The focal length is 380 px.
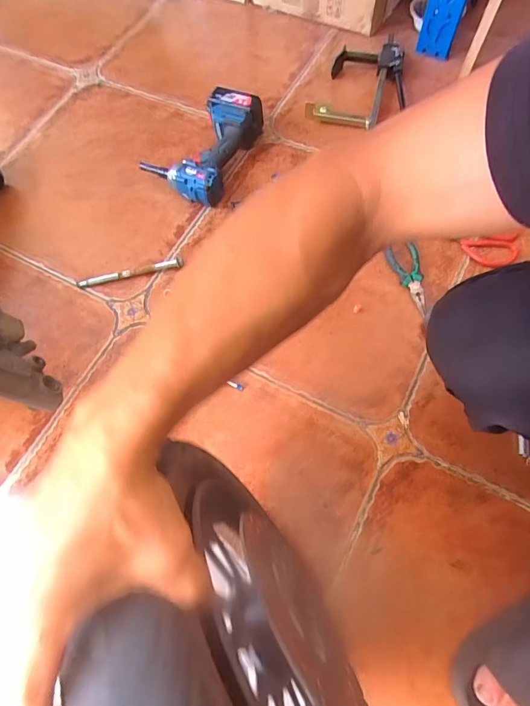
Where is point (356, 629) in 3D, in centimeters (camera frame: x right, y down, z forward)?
(11.5, 34.8, 47.9)

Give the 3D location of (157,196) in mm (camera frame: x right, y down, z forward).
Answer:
(-214, -311, 755)

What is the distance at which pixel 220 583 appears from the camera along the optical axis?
34.0 cm

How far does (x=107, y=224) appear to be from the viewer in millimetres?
756

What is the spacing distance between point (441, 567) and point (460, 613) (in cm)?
5.2

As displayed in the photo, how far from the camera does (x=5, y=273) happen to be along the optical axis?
71.5cm

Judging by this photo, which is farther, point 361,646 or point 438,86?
point 438,86

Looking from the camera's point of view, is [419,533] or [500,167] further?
[419,533]

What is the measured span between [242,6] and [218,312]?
3.646 ft

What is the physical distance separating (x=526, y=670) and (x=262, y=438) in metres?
0.401

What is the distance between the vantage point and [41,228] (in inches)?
29.85

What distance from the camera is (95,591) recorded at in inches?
7.05

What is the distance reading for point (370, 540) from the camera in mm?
526

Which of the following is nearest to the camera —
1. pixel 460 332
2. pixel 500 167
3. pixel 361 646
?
pixel 500 167

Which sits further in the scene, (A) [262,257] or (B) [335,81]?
(B) [335,81]

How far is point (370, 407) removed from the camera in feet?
1.933

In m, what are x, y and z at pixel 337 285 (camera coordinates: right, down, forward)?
(0.044, -0.042, 0.233)

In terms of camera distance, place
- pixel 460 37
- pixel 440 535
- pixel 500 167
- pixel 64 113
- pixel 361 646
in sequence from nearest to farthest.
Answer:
pixel 500 167 < pixel 361 646 < pixel 440 535 < pixel 460 37 < pixel 64 113

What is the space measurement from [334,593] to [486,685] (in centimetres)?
18.6

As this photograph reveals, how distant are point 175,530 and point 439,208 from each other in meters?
0.214

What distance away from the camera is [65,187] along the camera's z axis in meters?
0.786

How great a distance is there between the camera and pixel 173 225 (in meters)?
0.740

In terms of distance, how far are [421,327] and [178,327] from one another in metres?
0.527
